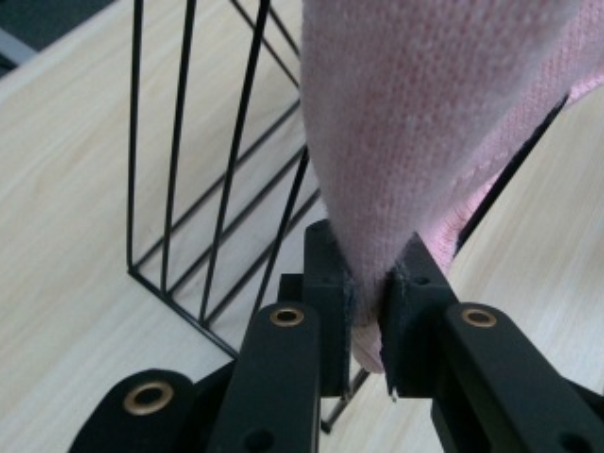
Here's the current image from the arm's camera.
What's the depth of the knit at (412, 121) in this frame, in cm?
roughly 6.3 centimeters
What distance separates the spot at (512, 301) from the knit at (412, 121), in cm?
roughly 24.1 centimeters
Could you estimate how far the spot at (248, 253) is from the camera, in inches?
roughly 11.0 inches
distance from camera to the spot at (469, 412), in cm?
roughly 6.7 centimeters
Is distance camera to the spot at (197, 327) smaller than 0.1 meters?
no
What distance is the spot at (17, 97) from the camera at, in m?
roughly 0.351 meters
